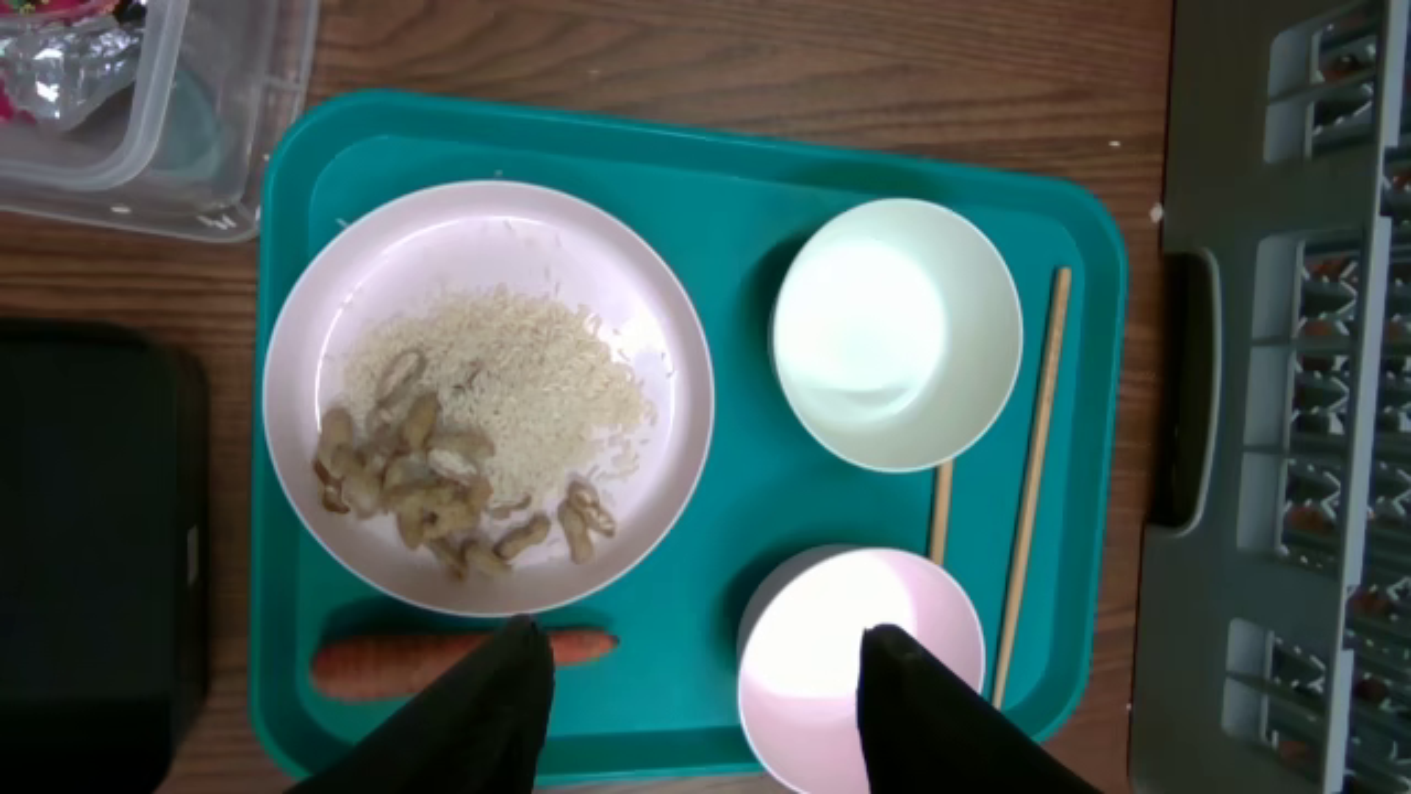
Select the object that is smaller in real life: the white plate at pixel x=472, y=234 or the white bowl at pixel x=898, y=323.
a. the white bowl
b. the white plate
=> a.
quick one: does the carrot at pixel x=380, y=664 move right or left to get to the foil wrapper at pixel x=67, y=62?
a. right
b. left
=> b.
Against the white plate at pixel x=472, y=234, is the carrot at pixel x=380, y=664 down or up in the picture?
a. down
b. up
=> a.
